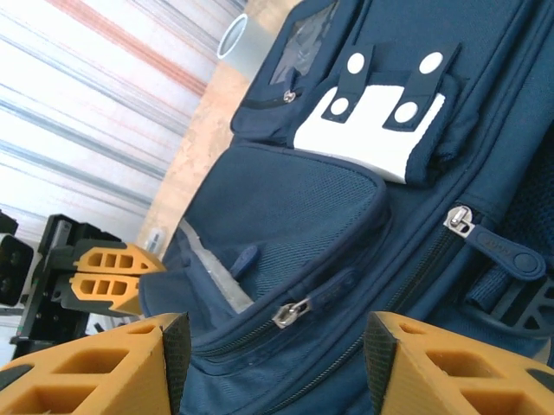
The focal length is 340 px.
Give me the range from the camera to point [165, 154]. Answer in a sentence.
From the viewpoint of this photo, point [165, 154] is 76.7 cm away.
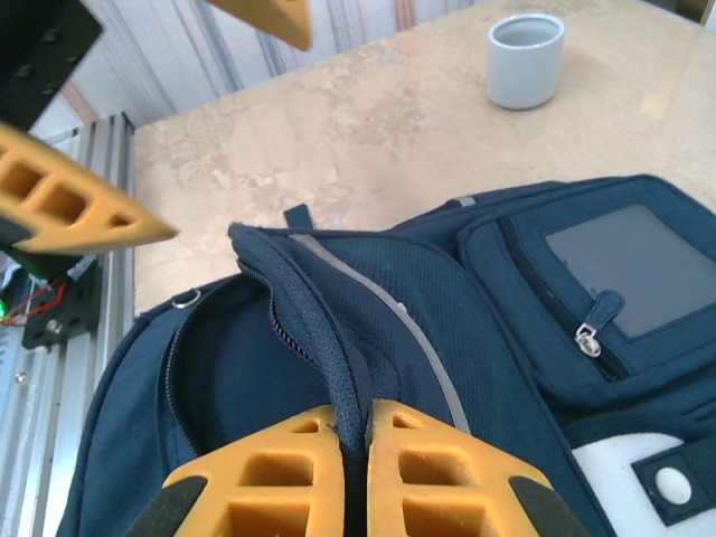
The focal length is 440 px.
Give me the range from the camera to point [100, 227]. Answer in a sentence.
From the viewpoint of this photo, point [100, 227] is 13.1 cm away.
